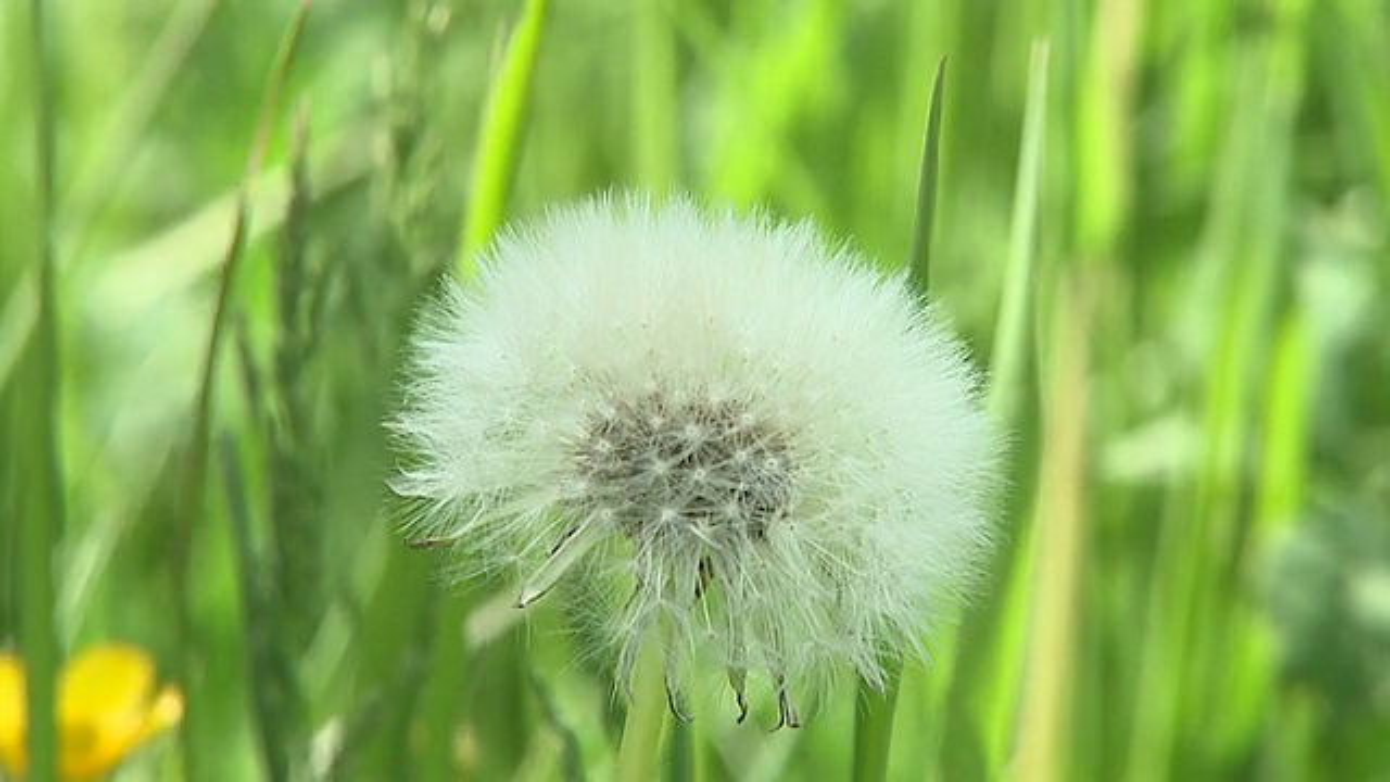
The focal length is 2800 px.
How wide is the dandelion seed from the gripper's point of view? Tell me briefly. Looks like 45 millimeters.
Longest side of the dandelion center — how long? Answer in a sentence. I'd guess 16 millimeters.
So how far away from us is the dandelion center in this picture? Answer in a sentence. It's about 204 millimeters away.
